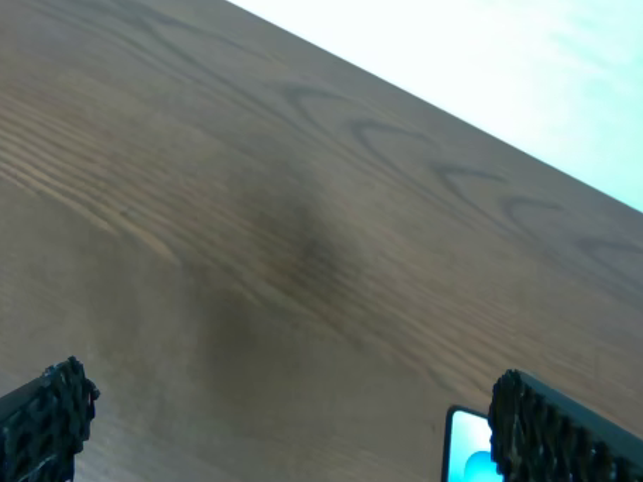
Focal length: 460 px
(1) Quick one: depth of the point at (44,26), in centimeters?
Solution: 46.0 centimeters
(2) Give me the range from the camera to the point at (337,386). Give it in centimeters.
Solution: 38.9 centimeters
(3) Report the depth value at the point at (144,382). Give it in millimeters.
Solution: 340 millimeters
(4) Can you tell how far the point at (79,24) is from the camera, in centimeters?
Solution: 47.7 centimeters
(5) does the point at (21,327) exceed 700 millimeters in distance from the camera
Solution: no
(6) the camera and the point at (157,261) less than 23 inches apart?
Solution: yes
